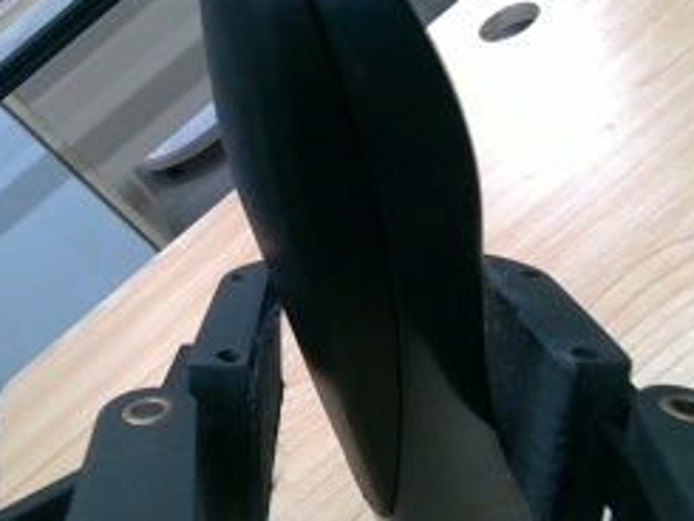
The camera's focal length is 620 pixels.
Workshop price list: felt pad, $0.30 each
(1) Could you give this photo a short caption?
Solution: A robotic gripper holds a smooth, dark, curved object above a light wood-grain tabletop.
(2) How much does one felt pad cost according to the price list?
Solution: One felt pad costs $0.30.
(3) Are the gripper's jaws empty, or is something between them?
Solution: Something is between them, a dark object with a curved shape.
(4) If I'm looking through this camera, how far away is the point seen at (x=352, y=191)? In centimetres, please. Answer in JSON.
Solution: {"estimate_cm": 7.1}
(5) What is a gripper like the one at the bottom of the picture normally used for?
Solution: It is normally used for grasping and holding objects so they can be picked up or moved.
